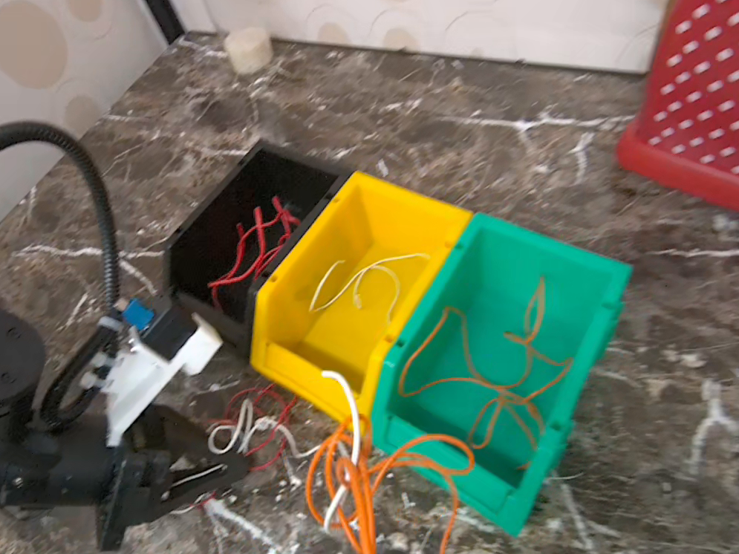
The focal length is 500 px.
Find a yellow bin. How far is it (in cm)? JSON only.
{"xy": [381, 224], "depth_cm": 47.3}
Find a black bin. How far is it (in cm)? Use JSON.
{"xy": [272, 175], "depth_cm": 52.3}
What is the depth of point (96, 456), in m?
0.320
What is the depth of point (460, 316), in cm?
41.7
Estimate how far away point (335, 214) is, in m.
0.434
